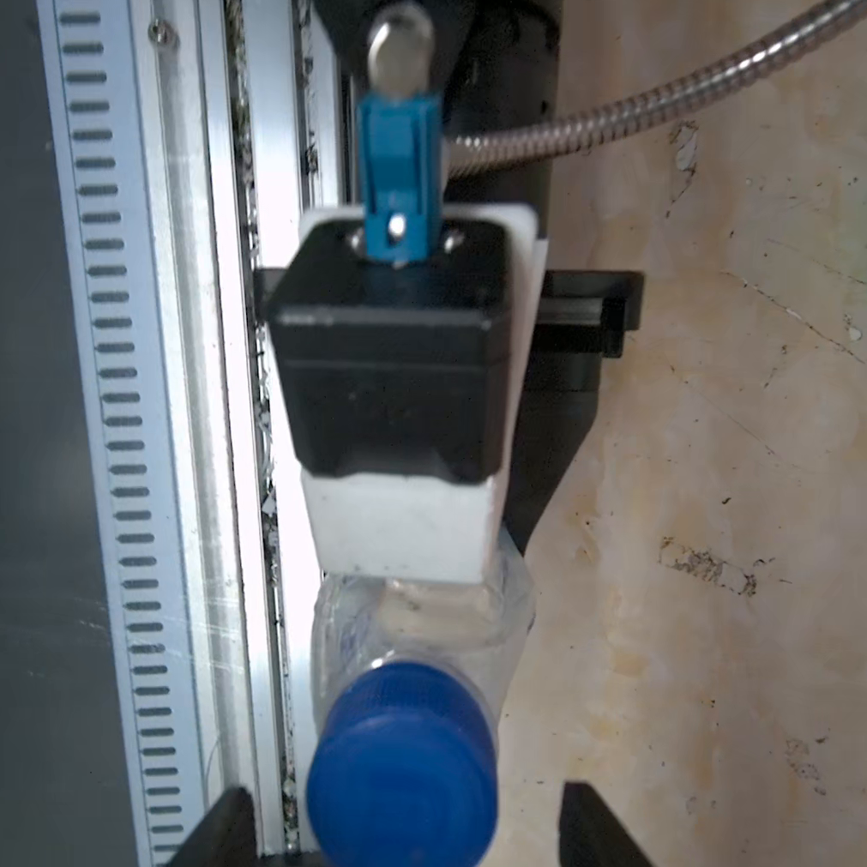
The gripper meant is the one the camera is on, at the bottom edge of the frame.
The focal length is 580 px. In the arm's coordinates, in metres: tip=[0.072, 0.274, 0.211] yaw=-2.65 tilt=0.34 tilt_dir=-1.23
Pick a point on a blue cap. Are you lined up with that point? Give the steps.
Blue cap: pixel (400, 785)
Spot straight below the gripper: (412, 828)
Error right in the image ~ -0.002 m
Error up in the image ~ 0.009 m
Image right, in the arm's axes = (cos(yaw), sin(yaw)) = (cos(-2.65), sin(-2.65)) = (-0.882, -0.472)
Image up, in the arm's axes = (-sin(yaw), cos(yaw)) = (0.472, -0.882)
Move = error right * image right + error up * image up = -0.002 * (-0.882, -0.472) + 0.009 * (0.472, -0.882) = (0.006, -0.007) m
Target = tip + move = (0.072, 0.274) + (0.006, -0.007) = (0.078, 0.267) m
Distance to move = sqrt(0.006**2 + (-0.007)**2) = 0.009 m
Lined up (within 0.02 m)? 0.009 < 0.02, so yes
